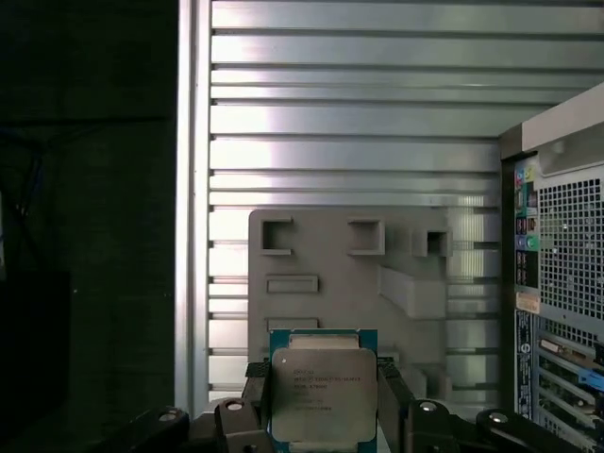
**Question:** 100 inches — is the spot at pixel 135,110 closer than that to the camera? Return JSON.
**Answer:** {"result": true}

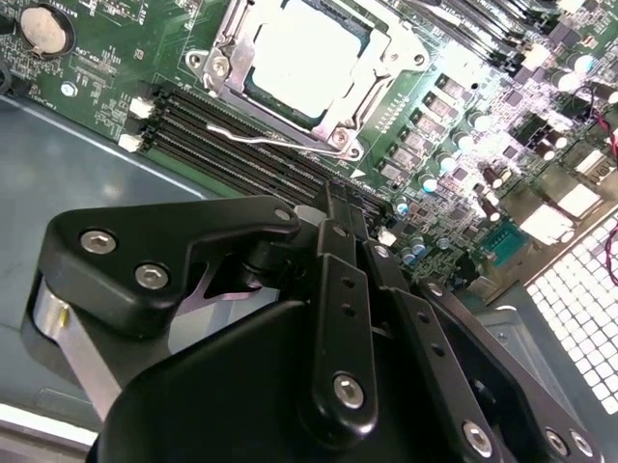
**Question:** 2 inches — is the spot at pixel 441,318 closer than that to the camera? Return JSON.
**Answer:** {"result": false}

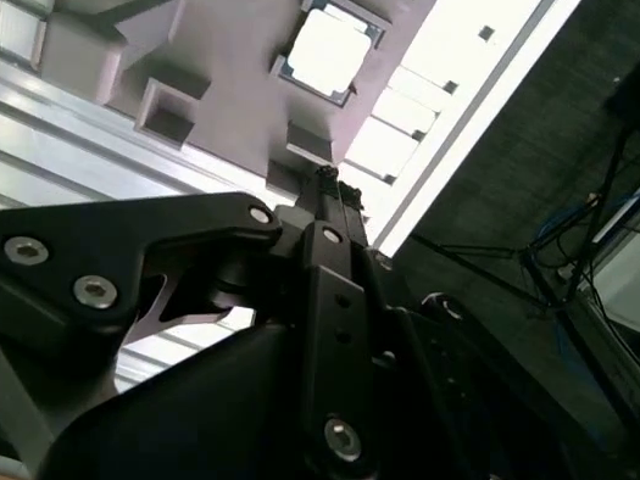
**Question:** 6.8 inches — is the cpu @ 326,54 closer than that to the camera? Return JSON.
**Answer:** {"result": false}

